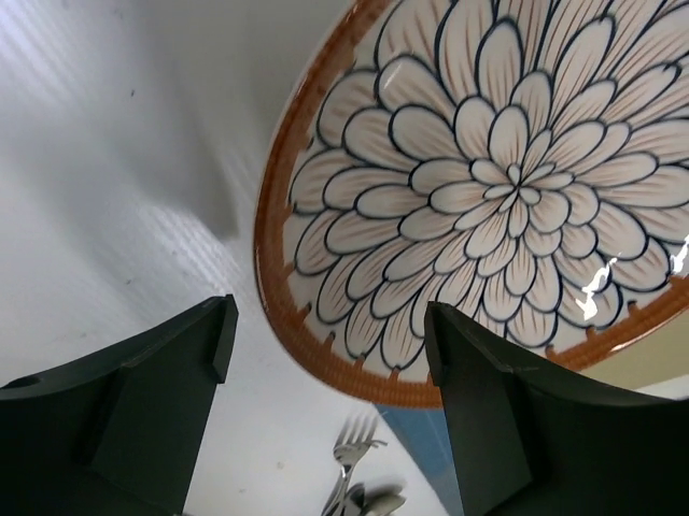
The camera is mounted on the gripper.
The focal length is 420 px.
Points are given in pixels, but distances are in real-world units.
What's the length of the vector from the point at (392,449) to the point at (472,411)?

23.1 centimetres

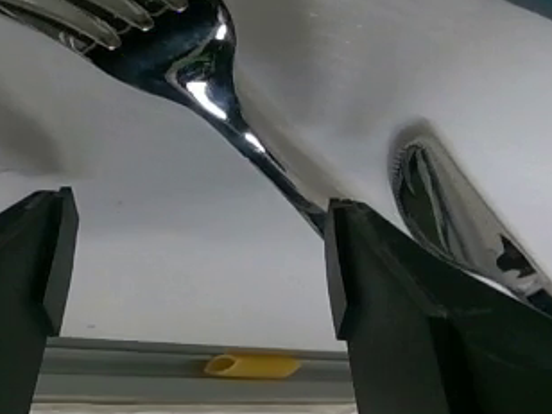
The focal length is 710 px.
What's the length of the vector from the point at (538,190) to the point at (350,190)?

5.9 centimetres

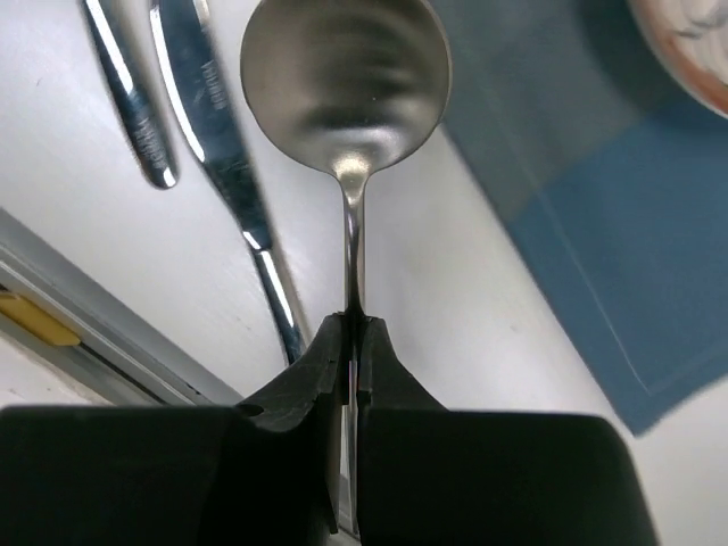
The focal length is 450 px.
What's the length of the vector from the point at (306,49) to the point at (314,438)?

8.3 centimetres

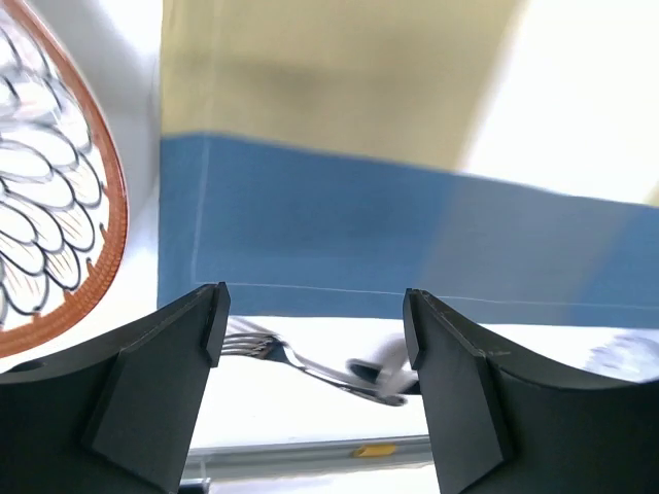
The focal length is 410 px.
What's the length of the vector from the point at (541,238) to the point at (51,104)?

27.6 centimetres

